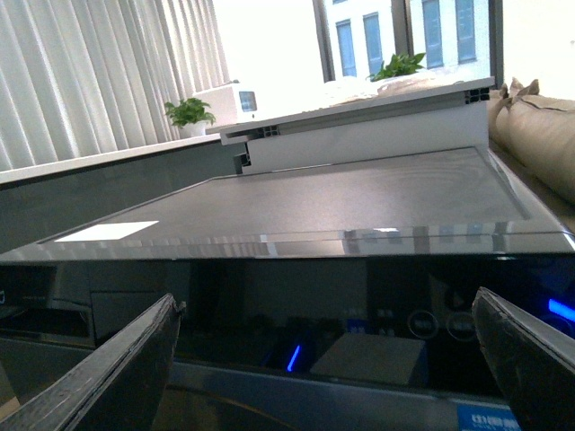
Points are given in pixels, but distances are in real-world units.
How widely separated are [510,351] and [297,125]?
31.60 inches

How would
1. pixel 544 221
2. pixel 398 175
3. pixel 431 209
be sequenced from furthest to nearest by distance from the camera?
pixel 398 175, pixel 431 209, pixel 544 221

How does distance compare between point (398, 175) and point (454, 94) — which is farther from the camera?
point (454, 94)

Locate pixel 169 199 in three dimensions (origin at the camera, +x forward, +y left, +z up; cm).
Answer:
(68.5, 22.7, 3.8)

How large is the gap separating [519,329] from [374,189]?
15.01 inches

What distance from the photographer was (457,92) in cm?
67.9

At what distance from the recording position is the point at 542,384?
76mm

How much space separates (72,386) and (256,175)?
2.445 ft

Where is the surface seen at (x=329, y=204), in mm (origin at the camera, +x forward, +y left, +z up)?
(436, -50, 19)

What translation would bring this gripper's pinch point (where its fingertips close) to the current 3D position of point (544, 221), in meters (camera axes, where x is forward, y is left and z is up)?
(0.168, -0.186, 0.021)

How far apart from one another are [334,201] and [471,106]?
428 mm

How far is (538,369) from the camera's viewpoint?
0.250 ft

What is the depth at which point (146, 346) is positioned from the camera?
81 millimetres

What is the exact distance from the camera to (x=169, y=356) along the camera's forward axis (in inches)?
3.72

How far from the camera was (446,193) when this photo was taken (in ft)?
1.323

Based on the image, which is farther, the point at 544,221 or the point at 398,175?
the point at 398,175

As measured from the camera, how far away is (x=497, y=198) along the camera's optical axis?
0.367 meters

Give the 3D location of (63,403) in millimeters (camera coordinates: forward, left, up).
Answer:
(62, 40, -32)

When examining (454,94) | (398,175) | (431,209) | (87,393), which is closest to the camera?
(87,393)

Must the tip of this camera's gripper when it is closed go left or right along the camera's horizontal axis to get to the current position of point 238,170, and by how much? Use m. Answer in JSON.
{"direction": "left", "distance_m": 0.140}

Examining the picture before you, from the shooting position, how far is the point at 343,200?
437 mm

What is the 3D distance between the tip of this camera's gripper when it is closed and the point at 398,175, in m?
0.439

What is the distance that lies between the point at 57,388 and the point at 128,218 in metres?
0.555

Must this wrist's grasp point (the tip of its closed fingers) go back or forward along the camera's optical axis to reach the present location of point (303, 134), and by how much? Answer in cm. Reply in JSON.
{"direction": "forward", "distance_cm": 74.7}

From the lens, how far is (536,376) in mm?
77

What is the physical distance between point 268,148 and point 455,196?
0.573 m
